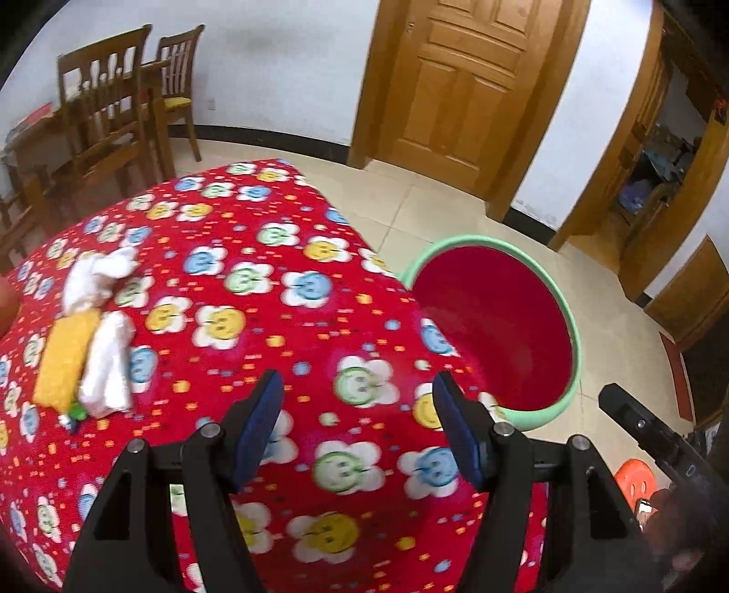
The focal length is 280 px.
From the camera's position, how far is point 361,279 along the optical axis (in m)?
0.227

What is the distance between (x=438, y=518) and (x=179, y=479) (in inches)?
5.56

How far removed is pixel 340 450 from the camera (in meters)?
0.145

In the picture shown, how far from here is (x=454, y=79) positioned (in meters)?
1.119

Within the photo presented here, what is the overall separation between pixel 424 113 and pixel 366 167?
0.500 m

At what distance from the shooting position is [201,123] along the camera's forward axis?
60.63 inches

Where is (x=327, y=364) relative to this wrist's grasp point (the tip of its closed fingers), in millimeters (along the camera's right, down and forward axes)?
(-22, 6, 47)

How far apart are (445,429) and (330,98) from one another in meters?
1.675

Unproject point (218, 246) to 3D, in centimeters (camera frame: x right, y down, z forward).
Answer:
(-13.0, -5.0, 22.9)

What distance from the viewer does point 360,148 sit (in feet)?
4.756

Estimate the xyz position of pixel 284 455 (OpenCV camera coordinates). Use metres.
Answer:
(-0.043, 0.087, 0.138)

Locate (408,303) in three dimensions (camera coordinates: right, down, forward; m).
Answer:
(0.038, 0.001, 0.221)

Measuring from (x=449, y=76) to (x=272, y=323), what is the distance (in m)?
1.653

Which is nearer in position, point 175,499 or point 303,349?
point 175,499

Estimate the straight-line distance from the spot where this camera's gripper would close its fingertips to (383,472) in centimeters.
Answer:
6.5

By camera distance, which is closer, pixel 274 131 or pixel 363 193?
pixel 363 193

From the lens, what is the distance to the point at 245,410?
0.083 m

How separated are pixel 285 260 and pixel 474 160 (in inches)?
64.87

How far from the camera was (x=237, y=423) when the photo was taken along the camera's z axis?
76mm

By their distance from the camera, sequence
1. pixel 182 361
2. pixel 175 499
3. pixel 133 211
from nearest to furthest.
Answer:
pixel 175 499 < pixel 182 361 < pixel 133 211

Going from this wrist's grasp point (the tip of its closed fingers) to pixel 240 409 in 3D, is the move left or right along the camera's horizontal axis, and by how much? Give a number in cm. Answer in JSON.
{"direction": "left", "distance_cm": 4.1}

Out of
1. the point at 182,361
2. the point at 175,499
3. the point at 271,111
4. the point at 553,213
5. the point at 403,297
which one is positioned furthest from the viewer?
the point at 271,111

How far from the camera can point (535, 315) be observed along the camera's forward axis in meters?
0.347

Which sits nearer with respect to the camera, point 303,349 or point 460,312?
point 303,349

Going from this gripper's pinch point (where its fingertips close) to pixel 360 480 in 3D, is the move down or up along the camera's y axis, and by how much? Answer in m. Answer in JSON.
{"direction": "down", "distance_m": 0.065}

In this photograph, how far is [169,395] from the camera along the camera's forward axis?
5.60 inches

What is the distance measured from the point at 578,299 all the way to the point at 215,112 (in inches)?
102.59
